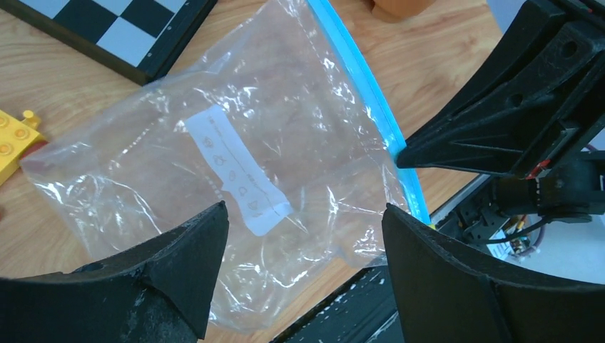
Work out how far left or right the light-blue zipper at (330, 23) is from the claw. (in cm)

1.6 centimeters to the right

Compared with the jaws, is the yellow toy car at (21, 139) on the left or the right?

Left

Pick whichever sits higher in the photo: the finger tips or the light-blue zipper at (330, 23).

The light-blue zipper at (330, 23)

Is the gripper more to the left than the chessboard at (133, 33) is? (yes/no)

No

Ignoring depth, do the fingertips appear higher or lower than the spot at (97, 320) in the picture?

Higher

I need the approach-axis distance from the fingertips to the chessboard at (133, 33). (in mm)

Around 197 millimeters

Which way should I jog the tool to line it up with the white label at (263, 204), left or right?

Left

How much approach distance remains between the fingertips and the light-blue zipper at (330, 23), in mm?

Around 127 millimeters

